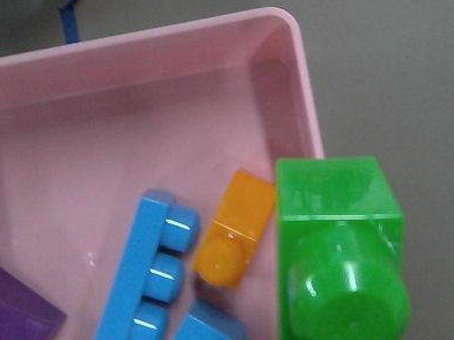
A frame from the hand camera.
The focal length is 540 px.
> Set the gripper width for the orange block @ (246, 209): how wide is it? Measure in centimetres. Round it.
Around 3 centimeters
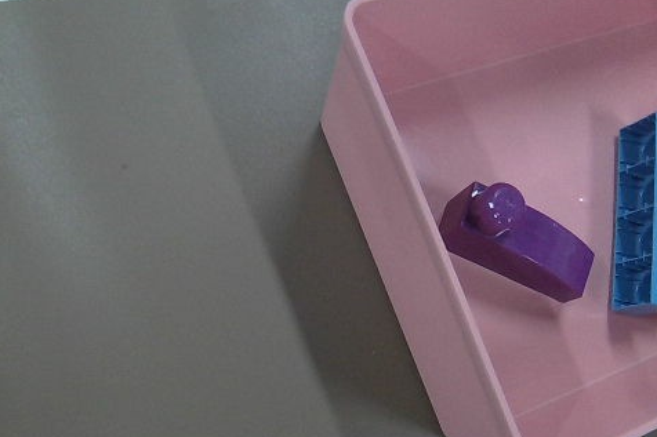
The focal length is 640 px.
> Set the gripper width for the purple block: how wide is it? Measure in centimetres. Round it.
Around 4 centimeters
